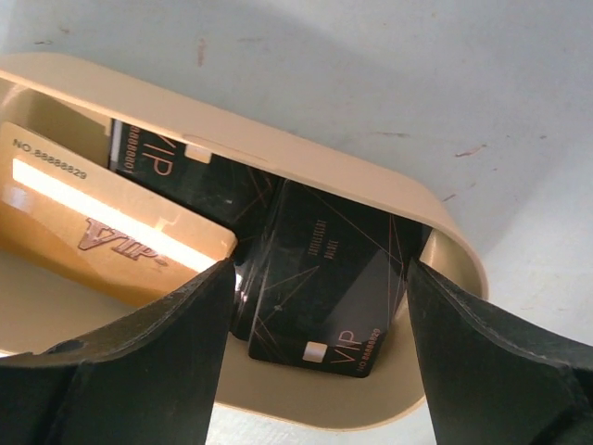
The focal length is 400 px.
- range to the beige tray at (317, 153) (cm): 13.7
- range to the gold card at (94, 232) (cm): 15.4
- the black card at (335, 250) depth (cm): 14.6
